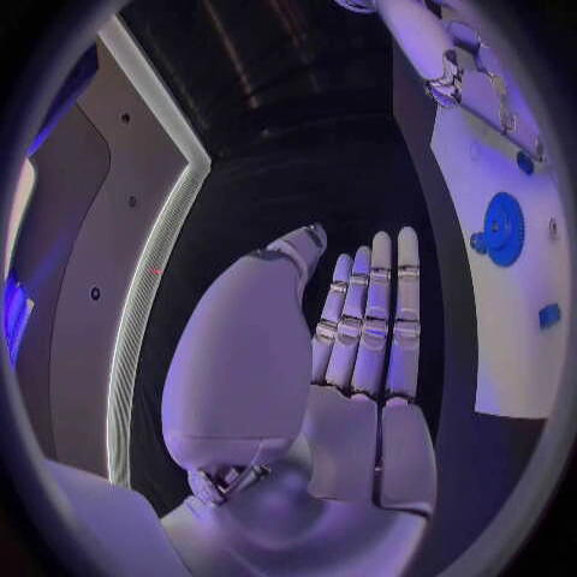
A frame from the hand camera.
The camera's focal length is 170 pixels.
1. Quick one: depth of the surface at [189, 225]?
I'd estimate 105 cm.
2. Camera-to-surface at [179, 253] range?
The camera is 97 cm from the surface at [179, 253].
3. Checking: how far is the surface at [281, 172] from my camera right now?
84 cm or so.
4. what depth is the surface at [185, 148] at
Approximately 104 cm.
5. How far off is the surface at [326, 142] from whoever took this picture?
78 cm, roughly.
